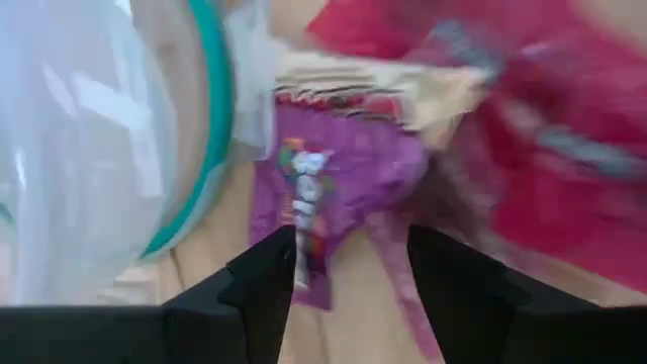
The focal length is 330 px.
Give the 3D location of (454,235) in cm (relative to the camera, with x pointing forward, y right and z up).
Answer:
(12.2, 4.8, -1.9)

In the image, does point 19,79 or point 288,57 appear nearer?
point 288,57

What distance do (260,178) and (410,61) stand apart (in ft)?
0.230

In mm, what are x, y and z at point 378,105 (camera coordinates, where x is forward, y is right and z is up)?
(107, 17, 26)

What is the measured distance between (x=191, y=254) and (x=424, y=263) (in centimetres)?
12.1

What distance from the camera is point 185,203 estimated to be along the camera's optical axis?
0.149 metres

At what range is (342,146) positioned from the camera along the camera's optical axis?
11.1cm

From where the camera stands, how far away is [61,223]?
171mm

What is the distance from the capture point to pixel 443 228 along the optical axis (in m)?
0.123

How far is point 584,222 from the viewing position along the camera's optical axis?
0.108m

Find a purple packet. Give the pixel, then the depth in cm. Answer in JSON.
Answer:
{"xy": [328, 194], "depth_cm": 11.3}

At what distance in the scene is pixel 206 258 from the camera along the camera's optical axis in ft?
0.537

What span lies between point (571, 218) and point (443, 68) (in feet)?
0.219

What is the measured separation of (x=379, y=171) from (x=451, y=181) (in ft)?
0.099

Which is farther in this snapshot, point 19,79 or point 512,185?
point 19,79

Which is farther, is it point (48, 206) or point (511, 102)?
point (48, 206)

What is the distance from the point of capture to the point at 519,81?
108mm

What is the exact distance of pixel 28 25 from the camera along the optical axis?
154mm
